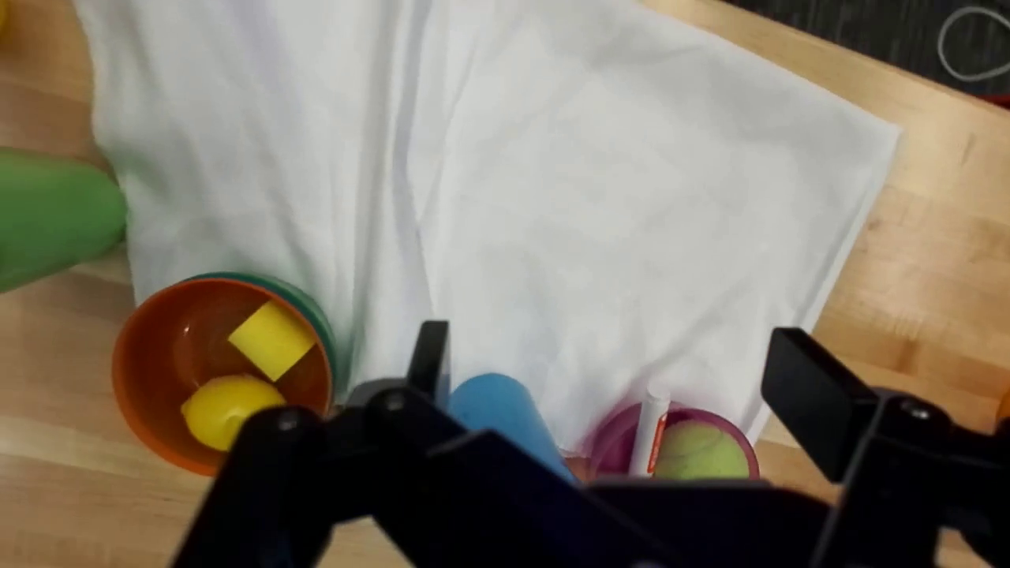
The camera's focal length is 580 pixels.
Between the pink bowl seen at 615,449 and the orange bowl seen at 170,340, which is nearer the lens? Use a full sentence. Of the orange bowl seen at 170,340 and the pink bowl seen at 615,449, the lower depth value goes to the orange bowl.
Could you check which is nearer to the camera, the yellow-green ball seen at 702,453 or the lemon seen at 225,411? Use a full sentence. From the camera's viewpoint, the closer of the yellow-green ball seen at 702,453 and the lemon seen at 225,411 is the lemon.
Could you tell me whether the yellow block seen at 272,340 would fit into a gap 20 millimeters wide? nope
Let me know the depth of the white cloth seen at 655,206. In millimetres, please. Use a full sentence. From where the picture was taken, the white cloth seen at 655,206 is about 407 millimeters away.
